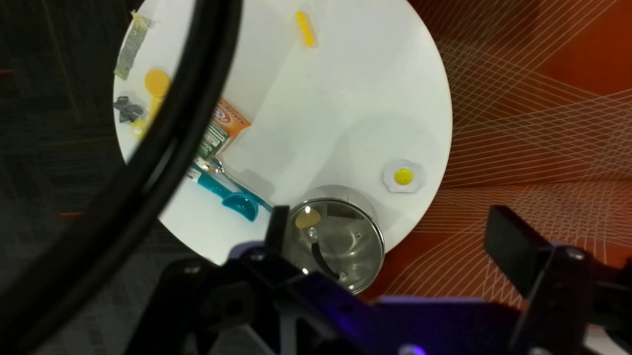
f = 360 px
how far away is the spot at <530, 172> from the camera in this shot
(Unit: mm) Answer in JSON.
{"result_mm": 792}
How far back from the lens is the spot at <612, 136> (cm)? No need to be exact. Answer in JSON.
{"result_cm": 74}
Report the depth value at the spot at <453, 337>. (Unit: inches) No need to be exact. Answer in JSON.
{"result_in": 3}
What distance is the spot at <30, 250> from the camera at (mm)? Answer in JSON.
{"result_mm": 1802}
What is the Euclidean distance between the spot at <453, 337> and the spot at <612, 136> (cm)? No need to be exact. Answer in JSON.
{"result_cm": 88}
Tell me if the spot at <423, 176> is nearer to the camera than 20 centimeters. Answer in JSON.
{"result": false}
